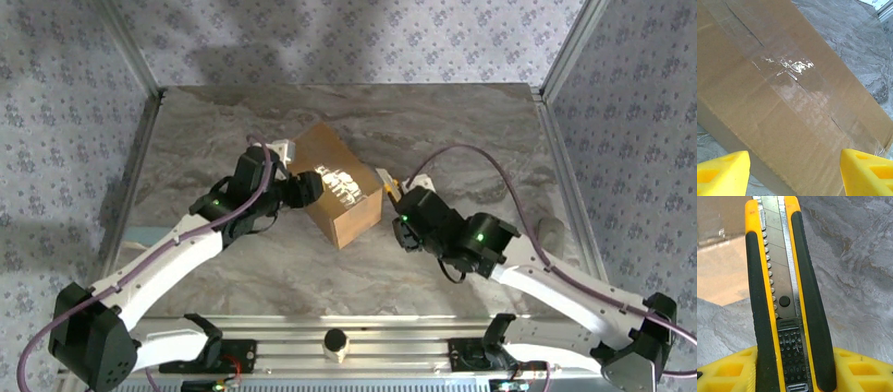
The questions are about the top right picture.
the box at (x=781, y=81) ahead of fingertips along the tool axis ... 5.7 cm
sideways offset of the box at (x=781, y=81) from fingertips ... left: 1.1 cm
